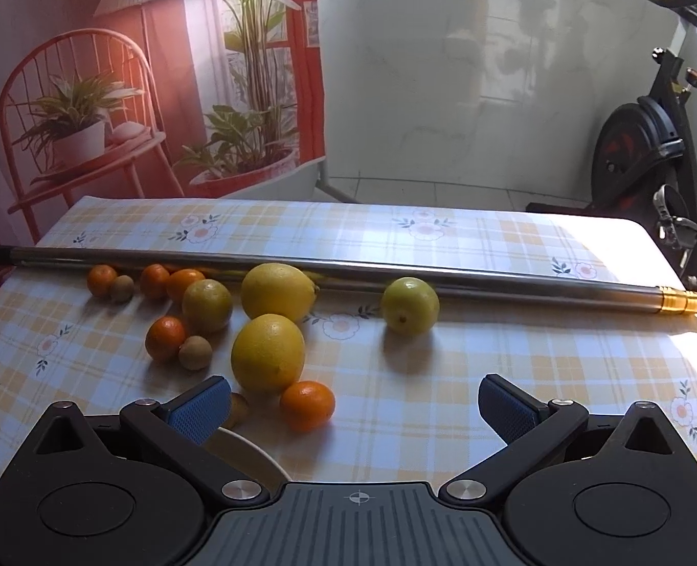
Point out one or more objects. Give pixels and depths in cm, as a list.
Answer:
- green-yellow lime [409,306]: 29.7 cm
- long metal pole [372,277]: 34.2 cm

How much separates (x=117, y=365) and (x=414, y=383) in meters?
0.266

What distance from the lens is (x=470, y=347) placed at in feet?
1.002

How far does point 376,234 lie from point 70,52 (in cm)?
82.7

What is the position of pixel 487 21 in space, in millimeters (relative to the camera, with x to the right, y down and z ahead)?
(459, -877, 994)

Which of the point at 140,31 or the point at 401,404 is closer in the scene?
the point at 401,404

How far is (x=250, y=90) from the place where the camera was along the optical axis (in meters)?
0.936

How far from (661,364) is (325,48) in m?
1.286

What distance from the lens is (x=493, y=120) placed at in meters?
1.244

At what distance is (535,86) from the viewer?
1.119 m

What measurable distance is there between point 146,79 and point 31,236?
0.501 meters

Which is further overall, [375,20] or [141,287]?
[375,20]

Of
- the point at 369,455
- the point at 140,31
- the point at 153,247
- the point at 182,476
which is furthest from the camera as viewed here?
the point at 140,31

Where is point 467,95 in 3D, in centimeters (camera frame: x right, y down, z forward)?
(41.9, -67.2, 119.7)

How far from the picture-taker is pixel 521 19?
3.145 ft

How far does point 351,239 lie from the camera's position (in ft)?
1.382

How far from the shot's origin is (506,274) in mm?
328

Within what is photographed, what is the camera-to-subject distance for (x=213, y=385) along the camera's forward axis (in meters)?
0.114
